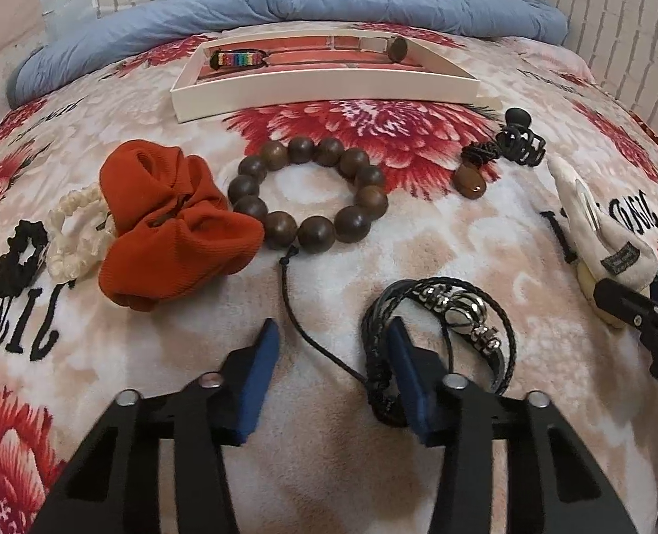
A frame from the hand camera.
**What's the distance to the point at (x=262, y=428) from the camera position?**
Around 9.8 centimetres

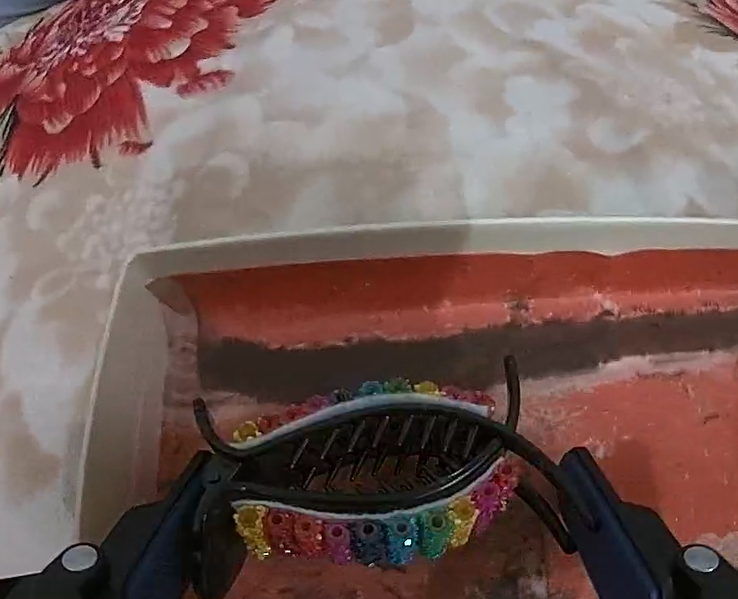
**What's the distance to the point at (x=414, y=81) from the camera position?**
Around 21.0 centimetres

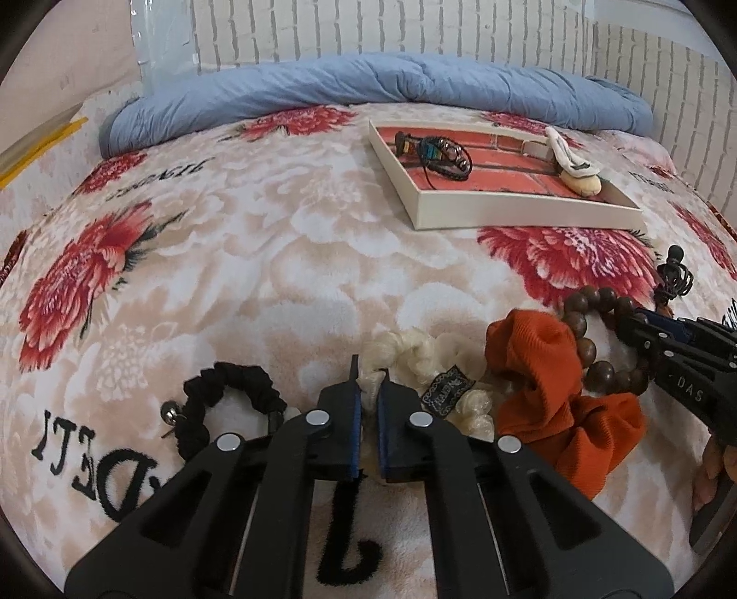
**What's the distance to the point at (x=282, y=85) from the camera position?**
Around 54.9 centimetres

